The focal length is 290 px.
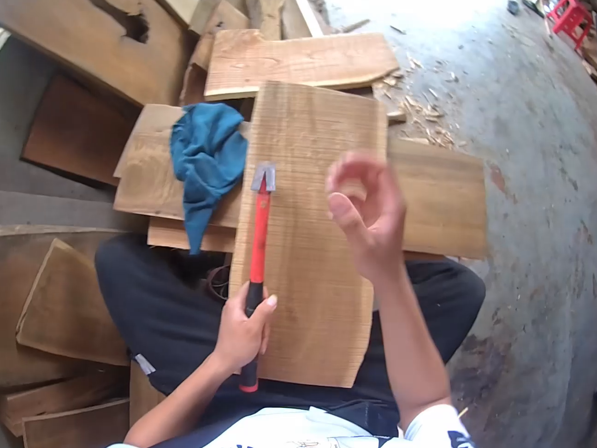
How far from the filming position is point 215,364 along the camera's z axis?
324 mm

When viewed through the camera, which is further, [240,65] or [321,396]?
[240,65]

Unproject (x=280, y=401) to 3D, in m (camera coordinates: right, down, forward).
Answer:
(-0.024, 0.289, 0.400)

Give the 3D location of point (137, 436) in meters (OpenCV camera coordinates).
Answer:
(-0.223, 0.309, 0.274)

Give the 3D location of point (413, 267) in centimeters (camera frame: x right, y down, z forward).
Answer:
(26.6, 10.0, 61.0)

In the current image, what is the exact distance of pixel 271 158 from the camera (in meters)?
0.47

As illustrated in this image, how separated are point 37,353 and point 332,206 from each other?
74.5 cm

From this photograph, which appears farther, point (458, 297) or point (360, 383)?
point (458, 297)

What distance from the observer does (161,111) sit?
0.51 metres

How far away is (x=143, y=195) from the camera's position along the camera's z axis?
1.560ft

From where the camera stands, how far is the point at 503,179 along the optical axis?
100.7 cm

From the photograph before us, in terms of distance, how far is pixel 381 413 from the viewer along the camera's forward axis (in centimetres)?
38.9

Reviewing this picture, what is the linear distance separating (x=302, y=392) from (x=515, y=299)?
40.67 inches

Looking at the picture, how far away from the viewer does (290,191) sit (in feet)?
1.52

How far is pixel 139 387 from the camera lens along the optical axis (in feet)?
2.19

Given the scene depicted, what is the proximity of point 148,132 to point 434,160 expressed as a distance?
572 millimetres

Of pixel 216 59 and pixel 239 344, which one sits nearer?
pixel 239 344

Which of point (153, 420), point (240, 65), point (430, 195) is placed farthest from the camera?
point (240, 65)

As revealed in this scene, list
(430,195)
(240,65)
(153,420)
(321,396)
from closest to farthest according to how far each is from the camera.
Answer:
1. (153,420)
2. (321,396)
3. (430,195)
4. (240,65)

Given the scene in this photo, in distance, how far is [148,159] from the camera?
491 millimetres

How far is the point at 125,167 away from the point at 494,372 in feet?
4.64

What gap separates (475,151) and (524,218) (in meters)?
0.38

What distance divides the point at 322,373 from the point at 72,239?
605mm
